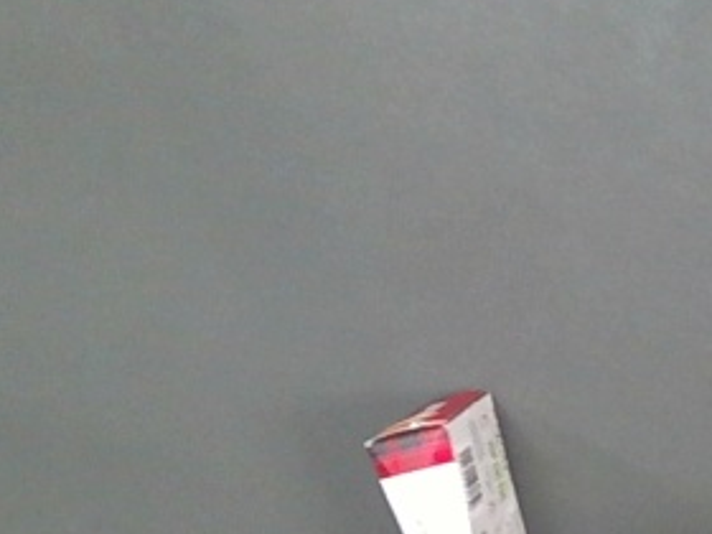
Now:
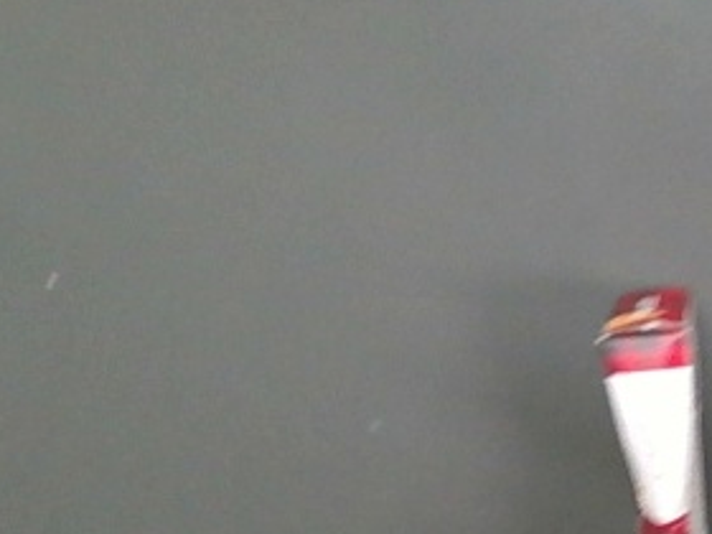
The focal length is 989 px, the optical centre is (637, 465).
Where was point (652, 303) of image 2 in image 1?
[440, 404]
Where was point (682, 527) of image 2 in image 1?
out of view
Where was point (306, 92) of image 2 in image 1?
[102, 251]
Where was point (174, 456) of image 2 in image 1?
out of view
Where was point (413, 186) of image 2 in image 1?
[213, 326]
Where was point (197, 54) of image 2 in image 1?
out of view
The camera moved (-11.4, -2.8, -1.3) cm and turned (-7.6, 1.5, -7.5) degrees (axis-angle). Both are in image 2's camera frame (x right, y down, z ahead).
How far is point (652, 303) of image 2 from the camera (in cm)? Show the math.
Same point in image 1: (440, 404)
Lens distortion: small
Corrected for the turn = (440, 404) rotated by (7.6, -1.5, 7.5) degrees = (428, 242)
Shift in x = 428 - 652 = -224 px
Pixels from centre = 428 - 637 = -209 px
Depth = (focal length * move right - pixels from centre * move ahead) / shift = (989 * (-11.4) - (-209) * (-1.3)) / (-224) = (-11274.6 - 271.7) / (-224) = -11546.3 / (-224) = 51.5 cm
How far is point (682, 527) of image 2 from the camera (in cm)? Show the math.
Same point in image 1: out of view, so can't triangulate
Depth by eye: about 48.4 cm
